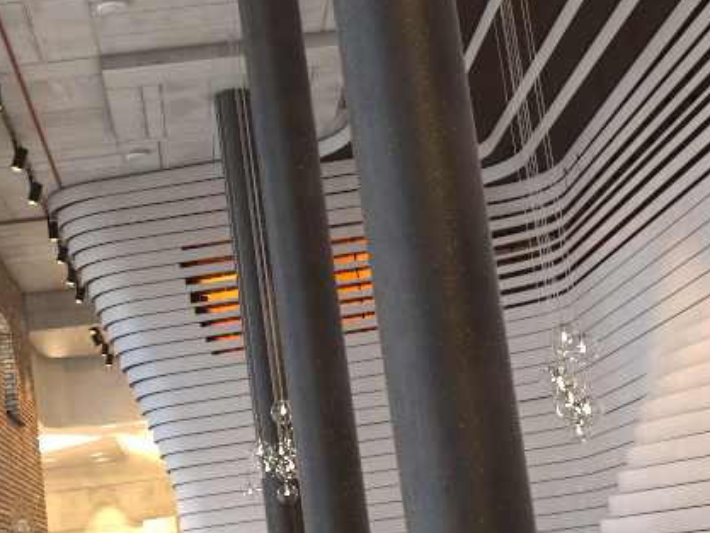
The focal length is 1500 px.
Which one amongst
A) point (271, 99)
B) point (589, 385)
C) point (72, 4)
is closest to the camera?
point (271, 99)

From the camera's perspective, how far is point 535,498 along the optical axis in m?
16.5

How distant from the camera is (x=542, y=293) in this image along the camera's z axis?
657 inches

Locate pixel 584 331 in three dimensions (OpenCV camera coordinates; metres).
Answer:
(2.39, 0.68, 15.87)

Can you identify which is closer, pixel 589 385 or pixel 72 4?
pixel 72 4

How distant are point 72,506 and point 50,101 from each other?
24.1 meters

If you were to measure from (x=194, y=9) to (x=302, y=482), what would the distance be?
18.1 feet

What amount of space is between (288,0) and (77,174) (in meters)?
8.50

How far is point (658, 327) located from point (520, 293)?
3.55m

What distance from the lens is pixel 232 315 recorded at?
17.3 meters

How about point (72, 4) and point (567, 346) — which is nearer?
point (567, 346)

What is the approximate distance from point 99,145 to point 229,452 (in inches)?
151

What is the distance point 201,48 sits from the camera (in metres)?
13.7

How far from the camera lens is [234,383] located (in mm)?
17265

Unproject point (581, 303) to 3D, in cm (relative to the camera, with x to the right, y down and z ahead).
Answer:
(234, 40, 1582)

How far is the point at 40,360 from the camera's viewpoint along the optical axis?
29.0 metres

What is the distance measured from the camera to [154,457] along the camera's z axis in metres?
37.5

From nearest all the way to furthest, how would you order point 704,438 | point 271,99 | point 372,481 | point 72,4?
1. point 271,99
2. point 704,438
3. point 72,4
4. point 372,481

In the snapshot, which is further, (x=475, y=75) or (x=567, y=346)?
(x=475, y=75)

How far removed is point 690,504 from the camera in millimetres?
11427

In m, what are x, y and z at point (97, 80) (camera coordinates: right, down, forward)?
(-2.45, -1.77, 14.24)

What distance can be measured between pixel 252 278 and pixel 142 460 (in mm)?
24126

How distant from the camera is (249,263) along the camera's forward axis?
14.3 m
